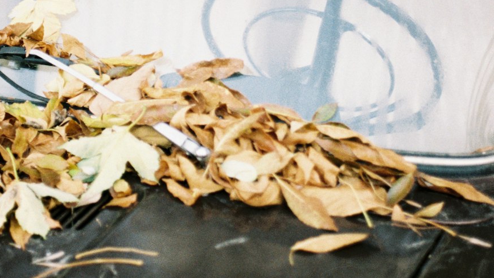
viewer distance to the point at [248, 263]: 1.346 meters
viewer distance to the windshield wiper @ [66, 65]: 1.586 meters
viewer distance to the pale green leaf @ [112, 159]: 1.467 meters
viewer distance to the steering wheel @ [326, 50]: 1.559 meters
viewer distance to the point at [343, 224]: 1.404 meters
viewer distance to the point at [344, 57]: 1.550 meters
